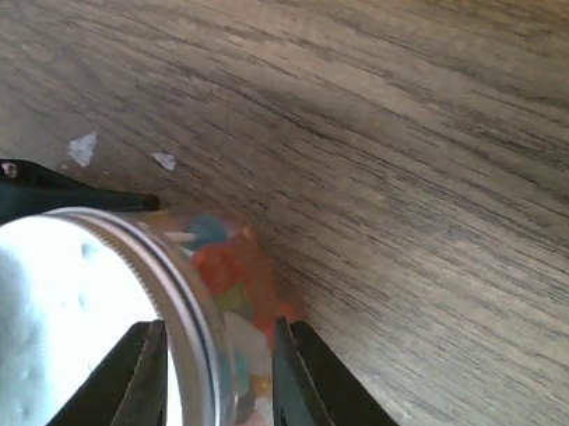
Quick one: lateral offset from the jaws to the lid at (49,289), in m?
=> 0.040 meters to the left.
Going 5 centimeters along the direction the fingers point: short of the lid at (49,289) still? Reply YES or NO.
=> NO.
